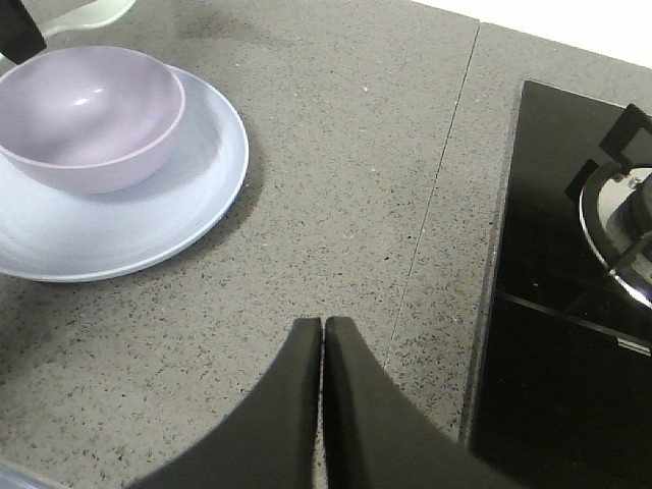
Operator: Is the camera more than 74cm away from the metal burner at column 621, row 218? Answer yes or no.
Robot: no
Operator: What's the length of the vector from the metal burner at column 621, row 218 to point column 552, row 406, in centimeters?
Robot: about 18.3cm
Operator: Checking: how far is point column 362, row 327 from my camera right now, in centimeters?
Robot: about 33.1cm
